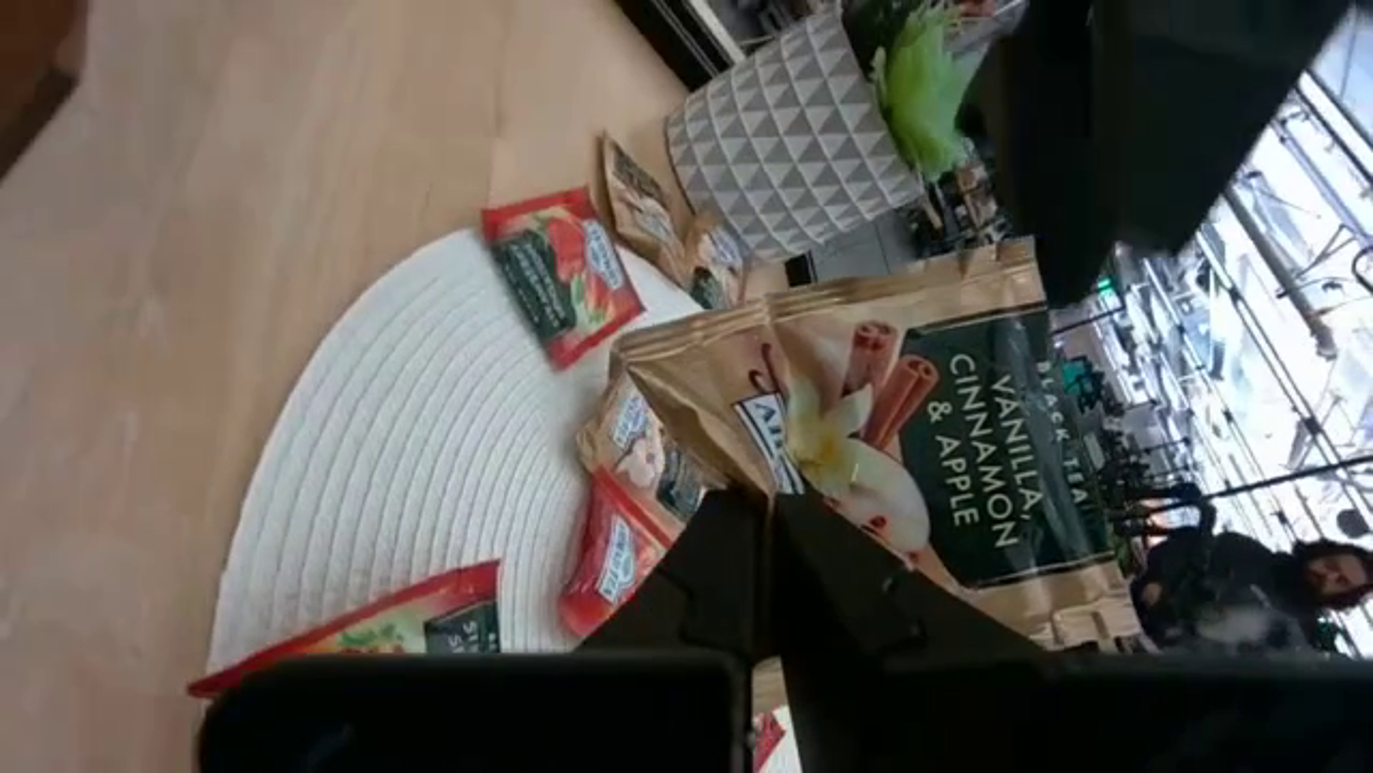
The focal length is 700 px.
Operator: If the camera's axes are x right, y up, z backward, what are the coordinates of the red sachet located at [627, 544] relative to the camera, in inches?
Robot: (-0.8, -2.2, -9.8)
